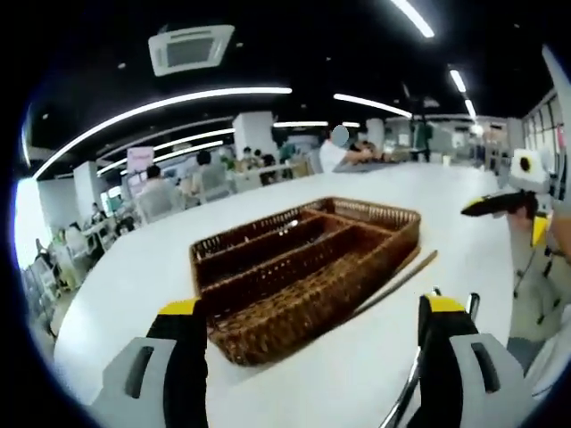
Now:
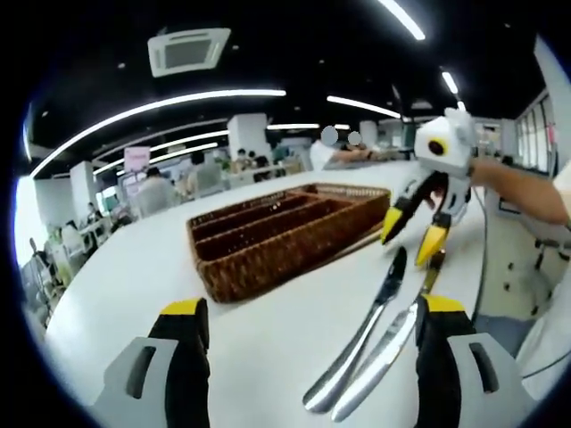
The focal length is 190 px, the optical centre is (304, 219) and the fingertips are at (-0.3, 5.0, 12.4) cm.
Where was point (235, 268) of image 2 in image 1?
[256, 338]
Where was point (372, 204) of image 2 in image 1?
[405, 234]
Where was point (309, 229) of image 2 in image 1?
[340, 280]
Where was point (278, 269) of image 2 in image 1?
[305, 325]
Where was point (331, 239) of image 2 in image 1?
[363, 282]
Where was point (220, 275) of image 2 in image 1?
[238, 346]
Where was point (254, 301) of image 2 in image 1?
[279, 366]
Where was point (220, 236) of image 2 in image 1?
[231, 281]
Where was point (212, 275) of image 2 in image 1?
[228, 346]
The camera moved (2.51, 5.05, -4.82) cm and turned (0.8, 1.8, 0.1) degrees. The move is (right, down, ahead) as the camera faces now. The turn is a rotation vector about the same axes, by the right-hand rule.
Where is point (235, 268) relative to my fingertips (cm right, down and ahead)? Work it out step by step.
Same point in image 1: (256, 338)
Lens distortion: too large to triangulate
Estimated depth ≈ 17.7 cm
Right of the camera ≈ -6.9 cm
Down from the camera ≈ 4.9 cm
Offset = (right, down, depth) - fingertips = (-6.9, 4.9, 17.7) - (-0.3, 5.0, 12.4) = (-6.6, -0.1, 5.3) cm
Between the fingers? no
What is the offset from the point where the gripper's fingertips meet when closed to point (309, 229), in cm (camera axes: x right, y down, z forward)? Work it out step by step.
Same point in image 1: (340, 280)
Lens distortion: small
Without the rotation = (340, 280) rotated by (-0.8, -1.8, -0.1) degrees = (334, 283)
Parallax in y = 283 - 229 = 54 px
Pixels from centre = 283 - 219 = 64 px
Depth = (focal length * move down - pixels from centre * move ahead) / parallax = (190 * 5.05 - 64 * (-4.82)) / 54 = (959.5 - (-308.48)) / 54 = 1267.98 / 54 = 23.5 cm
Right of the camera = (x - centre x) * depth / focal length = (309 - 304) * 23.5 / 190 = 0.6 cm
Down from the camera = (y - centre y) * depth / focal length = (229 - 219) * 23.5 / 190 = 1.2 cm
Offset = (right, down, depth) - fingertips = (0.6, 1.2, 23.5) - (-0.3, 5.0, 12.4) = (0.9, -3.8, 11.1) cm
Between the fingers? no
